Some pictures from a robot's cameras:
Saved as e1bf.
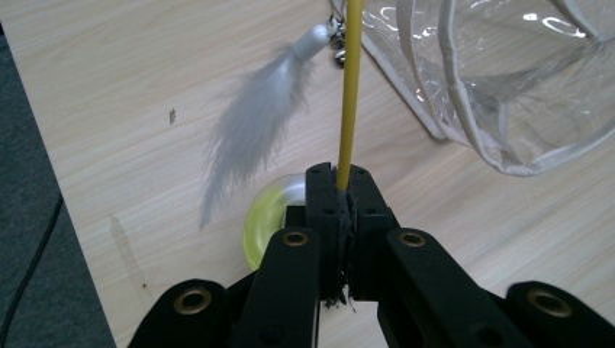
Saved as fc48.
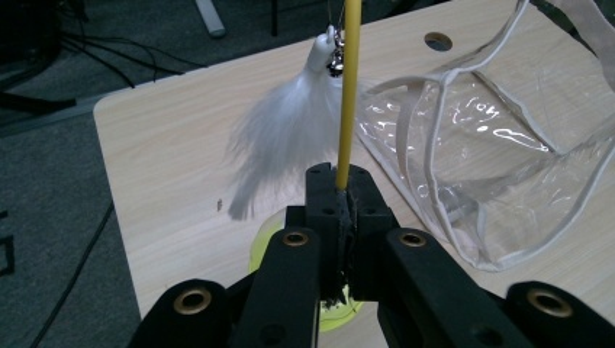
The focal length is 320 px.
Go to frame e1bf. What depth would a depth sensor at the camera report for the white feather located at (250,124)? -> 30.0 centimeters.
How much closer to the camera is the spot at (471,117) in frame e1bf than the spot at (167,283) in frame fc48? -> 14.8 centimeters.
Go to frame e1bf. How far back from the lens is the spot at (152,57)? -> 31.4 centimeters.
